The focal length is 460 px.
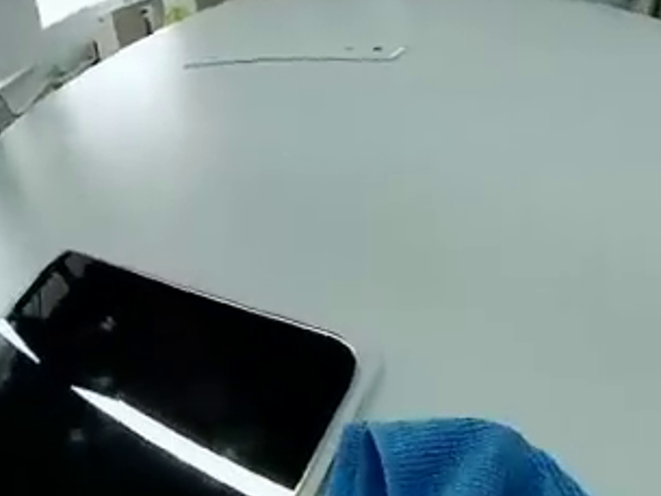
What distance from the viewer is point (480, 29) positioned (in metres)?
0.52

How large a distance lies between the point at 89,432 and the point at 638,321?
0.736 feet

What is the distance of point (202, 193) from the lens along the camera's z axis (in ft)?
0.90

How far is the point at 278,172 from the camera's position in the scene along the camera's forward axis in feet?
0.90

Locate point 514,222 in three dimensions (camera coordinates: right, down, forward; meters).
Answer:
(0.087, -0.015, 0.206)

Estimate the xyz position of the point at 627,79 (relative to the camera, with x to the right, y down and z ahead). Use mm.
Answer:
(284, -193, 374)

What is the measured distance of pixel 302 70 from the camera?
1.436 feet

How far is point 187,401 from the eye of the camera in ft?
0.51

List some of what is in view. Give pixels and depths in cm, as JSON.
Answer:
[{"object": "thin white strip", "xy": [293, 55], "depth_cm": 48.8}]

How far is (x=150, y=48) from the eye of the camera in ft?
2.54

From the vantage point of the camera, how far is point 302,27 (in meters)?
0.62

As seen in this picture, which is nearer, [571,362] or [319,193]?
[571,362]

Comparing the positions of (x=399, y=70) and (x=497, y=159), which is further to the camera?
(x=399, y=70)

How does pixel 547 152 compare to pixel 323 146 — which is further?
pixel 323 146

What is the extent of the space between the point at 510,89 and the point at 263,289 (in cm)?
27.1

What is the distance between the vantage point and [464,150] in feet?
0.87

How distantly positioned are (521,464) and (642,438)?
2.46 inches

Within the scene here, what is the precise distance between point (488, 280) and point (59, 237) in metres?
0.28
